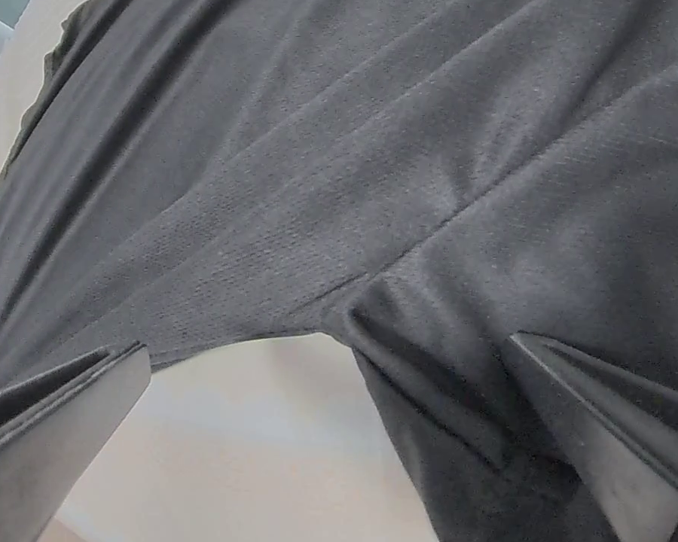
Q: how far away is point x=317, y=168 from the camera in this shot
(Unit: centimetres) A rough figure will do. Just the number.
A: 13
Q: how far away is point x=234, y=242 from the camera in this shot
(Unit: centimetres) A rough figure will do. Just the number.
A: 14
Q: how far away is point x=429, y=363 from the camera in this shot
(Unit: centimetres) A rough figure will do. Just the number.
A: 10
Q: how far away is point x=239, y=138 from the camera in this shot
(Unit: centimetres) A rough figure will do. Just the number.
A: 16
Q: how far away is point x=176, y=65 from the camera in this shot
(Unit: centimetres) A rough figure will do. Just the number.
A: 19
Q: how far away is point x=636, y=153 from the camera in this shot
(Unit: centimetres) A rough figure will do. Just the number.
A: 8
